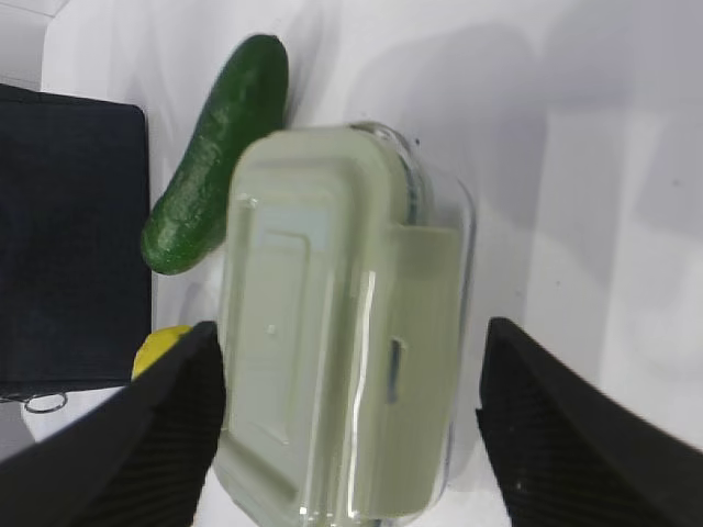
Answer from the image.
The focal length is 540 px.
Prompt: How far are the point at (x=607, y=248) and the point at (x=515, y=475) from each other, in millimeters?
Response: Looks like 92 mm.

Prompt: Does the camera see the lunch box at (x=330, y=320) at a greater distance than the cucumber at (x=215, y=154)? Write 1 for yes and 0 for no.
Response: 0

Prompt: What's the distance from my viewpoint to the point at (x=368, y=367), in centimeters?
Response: The point at (x=368, y=367) sits about 15.7 cm away.

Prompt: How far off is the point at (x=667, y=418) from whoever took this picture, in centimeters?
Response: Around 14.9 cm.

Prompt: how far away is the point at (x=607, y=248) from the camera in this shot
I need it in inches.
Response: 6.5 in from the camera.

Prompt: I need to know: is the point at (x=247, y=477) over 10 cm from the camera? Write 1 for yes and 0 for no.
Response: 1

